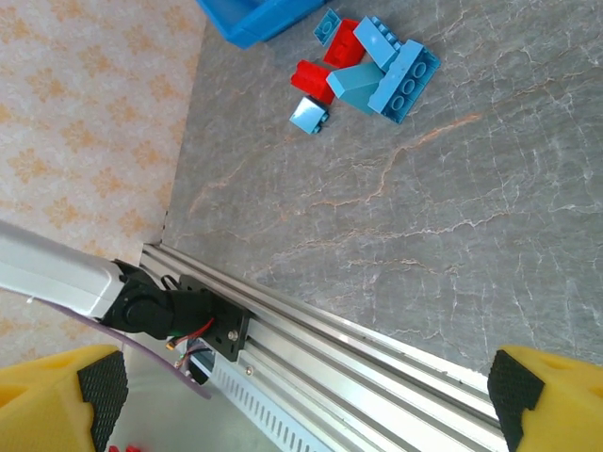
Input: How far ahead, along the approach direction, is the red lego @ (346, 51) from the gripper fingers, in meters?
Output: Roughly 0.351 m.
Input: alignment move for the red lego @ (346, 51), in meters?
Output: Move the gripper 0.042 m to the right and 0.066 m up.
